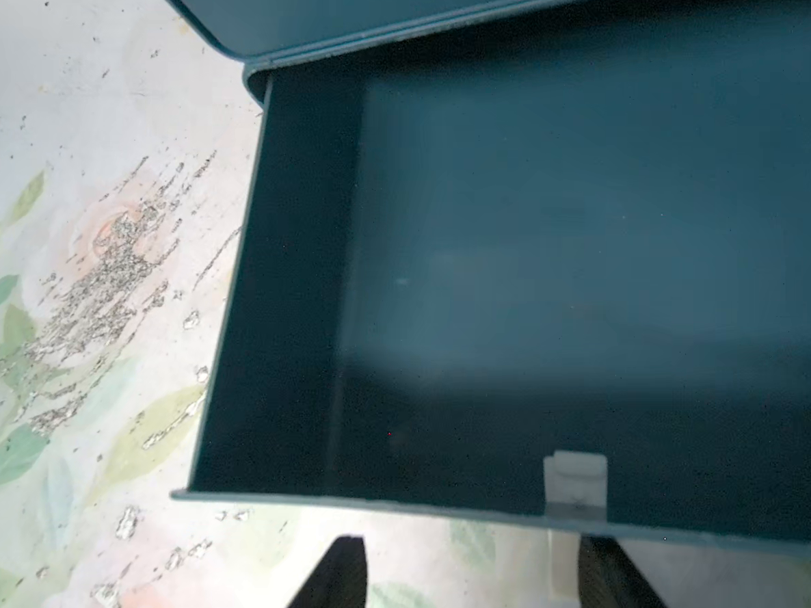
<question>tool tip to the drawer at pixel (696, 229), in tool frame
Use mm.</question>
<answer>right by 75; up by 37; forward by 78</answer>
